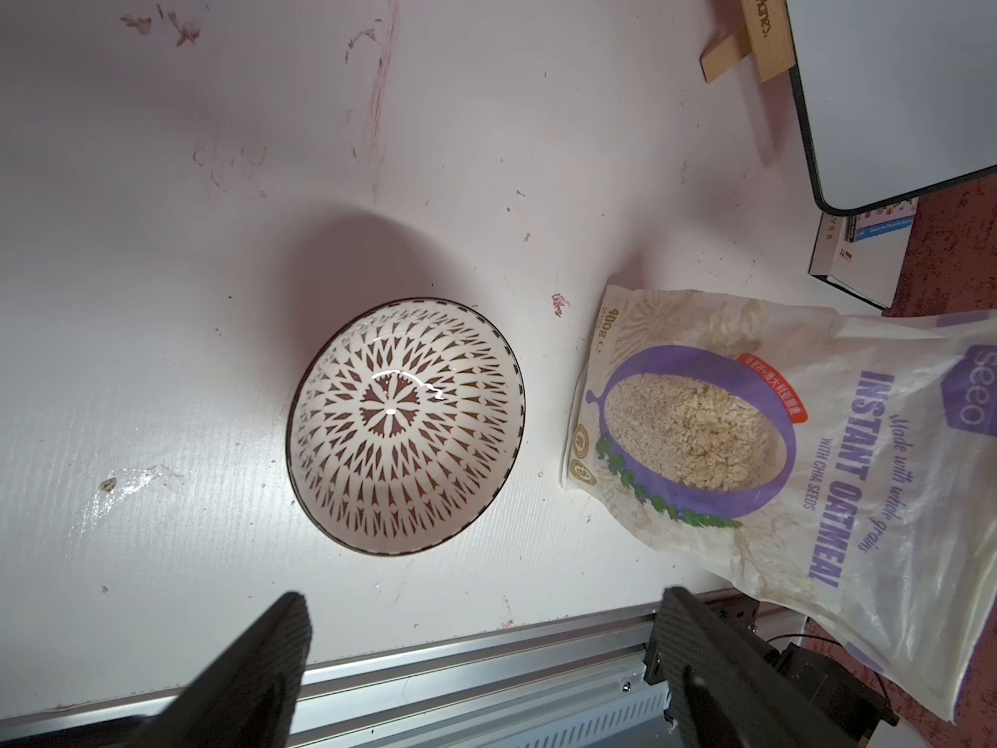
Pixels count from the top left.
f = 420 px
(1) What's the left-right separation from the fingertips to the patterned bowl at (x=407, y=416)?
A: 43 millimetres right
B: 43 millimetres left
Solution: B: 43 millimetres left
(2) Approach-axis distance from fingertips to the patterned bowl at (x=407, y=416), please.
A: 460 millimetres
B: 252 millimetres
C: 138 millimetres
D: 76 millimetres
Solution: C: 138 millimetres
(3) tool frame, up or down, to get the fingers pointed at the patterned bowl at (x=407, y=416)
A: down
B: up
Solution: A: down
